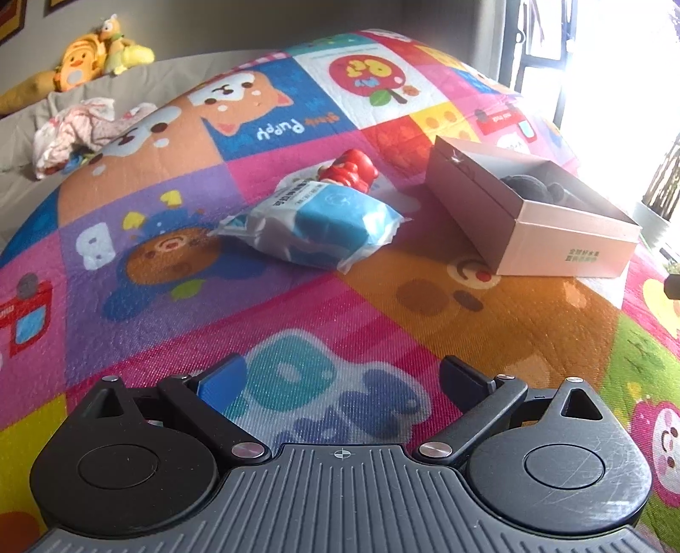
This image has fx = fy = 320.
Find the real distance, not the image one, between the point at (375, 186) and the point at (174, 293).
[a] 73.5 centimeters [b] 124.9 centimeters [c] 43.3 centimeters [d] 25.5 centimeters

d

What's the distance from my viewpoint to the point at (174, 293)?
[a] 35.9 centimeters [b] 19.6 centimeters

b

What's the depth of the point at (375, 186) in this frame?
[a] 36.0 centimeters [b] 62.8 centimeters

a

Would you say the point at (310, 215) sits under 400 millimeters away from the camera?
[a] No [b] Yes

b

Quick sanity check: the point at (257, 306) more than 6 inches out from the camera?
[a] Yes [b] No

a

